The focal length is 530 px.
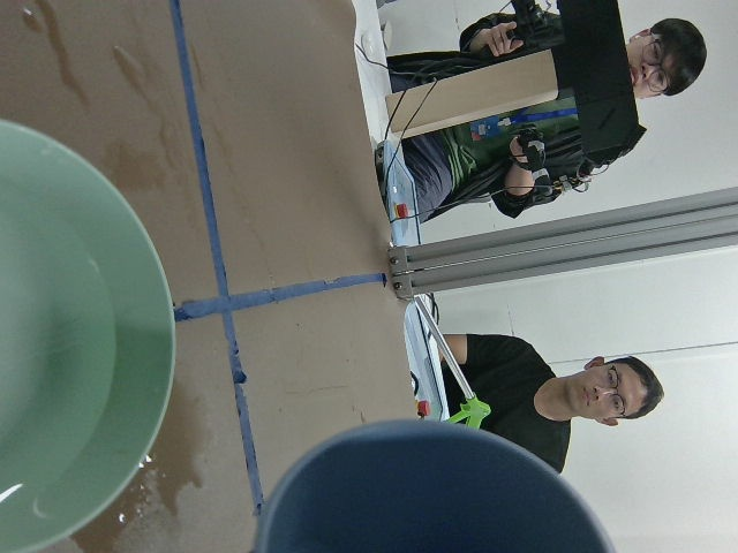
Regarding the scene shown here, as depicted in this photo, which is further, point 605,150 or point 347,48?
point 605,150

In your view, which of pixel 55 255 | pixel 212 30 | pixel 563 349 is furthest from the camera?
pixel 563 349

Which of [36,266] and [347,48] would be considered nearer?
[36,266]

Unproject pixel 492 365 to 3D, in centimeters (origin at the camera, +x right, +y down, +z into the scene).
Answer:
(38.0, 28.3, 165.3)

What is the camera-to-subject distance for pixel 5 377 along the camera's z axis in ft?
0.57

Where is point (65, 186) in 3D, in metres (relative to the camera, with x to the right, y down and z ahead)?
(-0.103, -0.030, 0.179)

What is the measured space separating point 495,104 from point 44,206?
1199mm

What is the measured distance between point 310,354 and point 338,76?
35.3 centimetres

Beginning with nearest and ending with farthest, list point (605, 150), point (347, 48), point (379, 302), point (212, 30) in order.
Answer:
point (212, 30) < point (379, 302) < point (347, 48) < point (605, 150)

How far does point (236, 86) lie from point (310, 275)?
0.16m

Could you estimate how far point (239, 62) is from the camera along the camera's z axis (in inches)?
15.40

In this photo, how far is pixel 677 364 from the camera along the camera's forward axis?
7.726ft

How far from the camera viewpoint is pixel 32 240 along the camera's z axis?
18.8 cm

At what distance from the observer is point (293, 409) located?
1.245 feet

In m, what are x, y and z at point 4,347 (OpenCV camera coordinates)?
(-0.121, 0.024, 0.176)

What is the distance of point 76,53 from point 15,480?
0.18 m

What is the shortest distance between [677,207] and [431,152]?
1026mm

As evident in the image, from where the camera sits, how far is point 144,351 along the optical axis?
0.20 meters

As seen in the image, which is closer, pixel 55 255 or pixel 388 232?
pixel 55 255

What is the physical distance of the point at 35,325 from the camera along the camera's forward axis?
0.615 feet

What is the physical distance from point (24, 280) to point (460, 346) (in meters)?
1.58

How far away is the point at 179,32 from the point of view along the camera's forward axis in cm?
32.2

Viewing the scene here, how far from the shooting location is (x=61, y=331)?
19.5 centimetres
